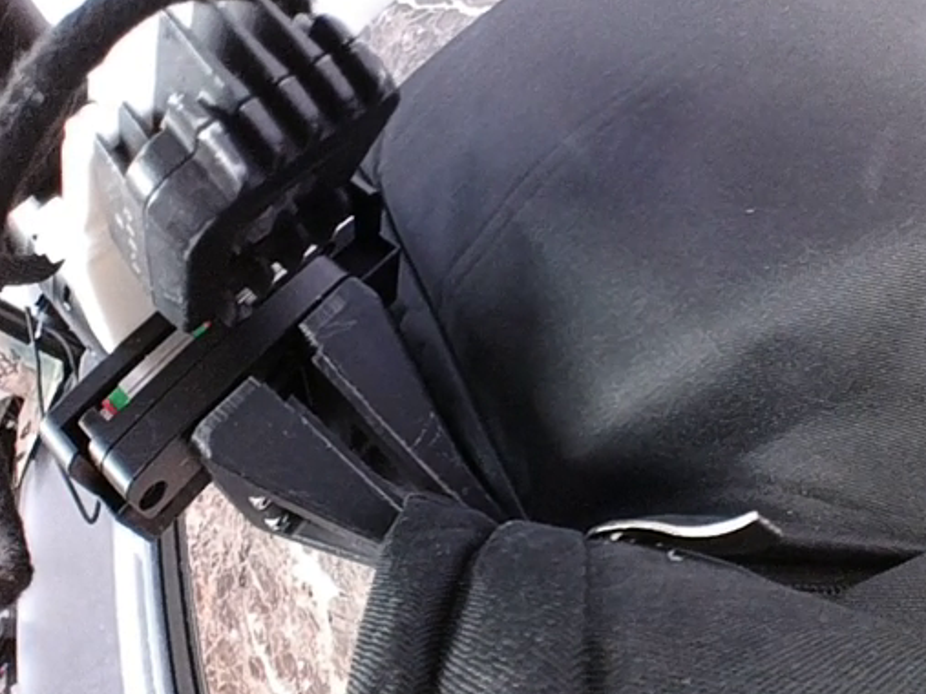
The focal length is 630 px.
In the tool frame, the black fabric seen at x=775, y=201 is offset from the fingertips by 5 cm to the right, 6 cm up and 8 cm forward.
